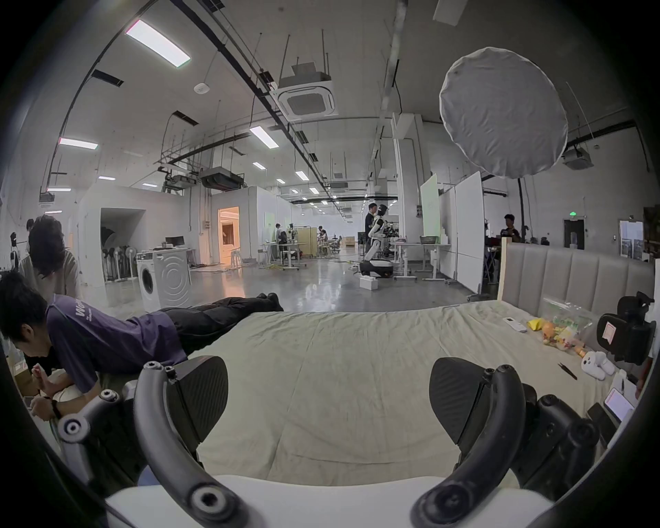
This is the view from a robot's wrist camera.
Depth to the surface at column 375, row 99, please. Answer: 4118 millimetres.
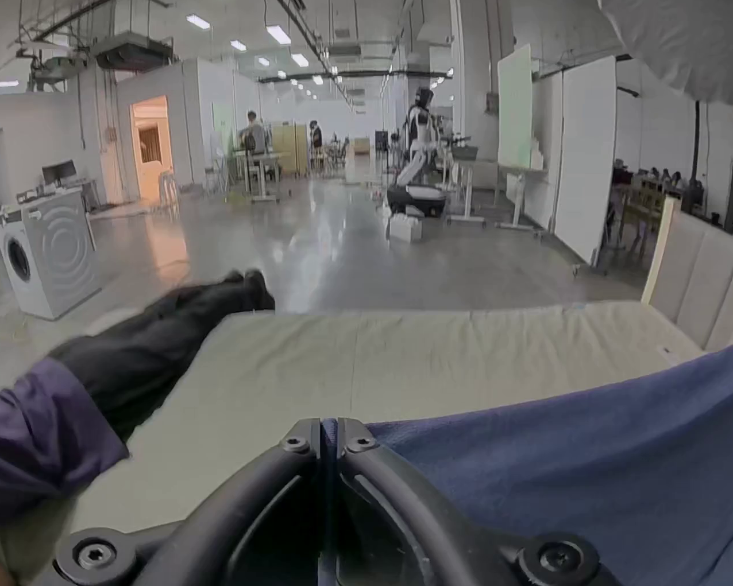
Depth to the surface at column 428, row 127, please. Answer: 3455 millimetres.
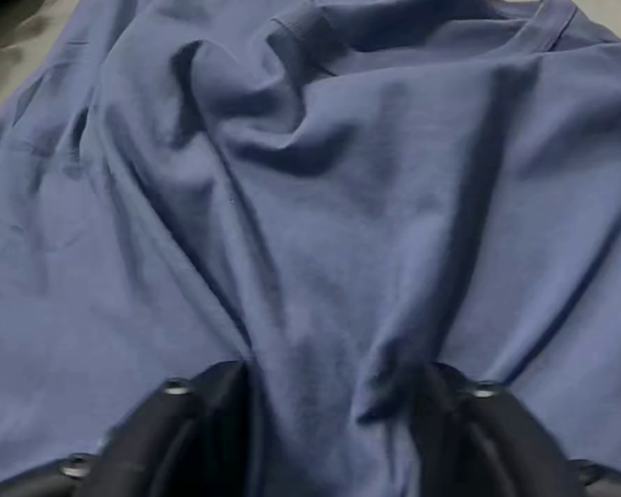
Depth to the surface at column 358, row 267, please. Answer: 150 millimetres.
